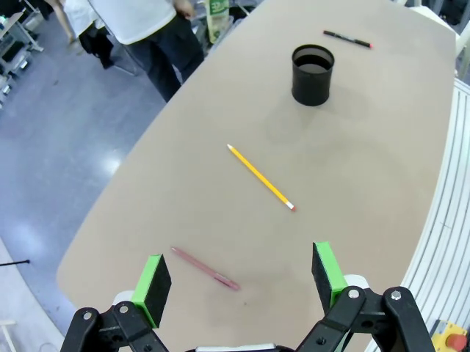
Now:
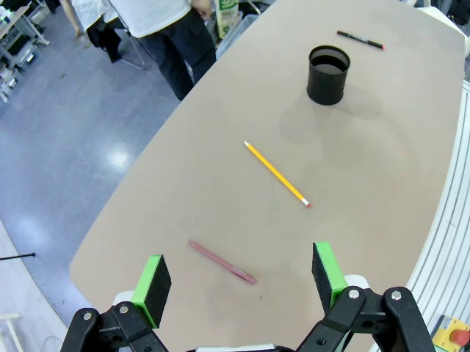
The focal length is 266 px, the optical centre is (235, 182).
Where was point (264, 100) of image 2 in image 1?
[248, 102]
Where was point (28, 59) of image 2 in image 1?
[22, 66]
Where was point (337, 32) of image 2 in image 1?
[323, 32]
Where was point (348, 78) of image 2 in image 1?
[333, 78]
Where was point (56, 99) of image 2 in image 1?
[49, 105]
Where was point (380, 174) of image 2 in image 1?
[368, 175]
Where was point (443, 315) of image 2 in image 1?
[439, 320]
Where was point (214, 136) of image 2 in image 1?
[197, 139]
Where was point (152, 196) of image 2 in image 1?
[135, 202]
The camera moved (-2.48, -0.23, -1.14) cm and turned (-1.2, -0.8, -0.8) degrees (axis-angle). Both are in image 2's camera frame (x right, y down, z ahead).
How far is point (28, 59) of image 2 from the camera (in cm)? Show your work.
Match in image 1: (22, 66)
Lens distortion: too large to triangulate
Depth ≈ 276.2 cm
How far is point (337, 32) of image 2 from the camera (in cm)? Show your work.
Match in image 1: (323, 32)
Lens distortion: too large to triangulate
Depth ≈ 59.5 cm
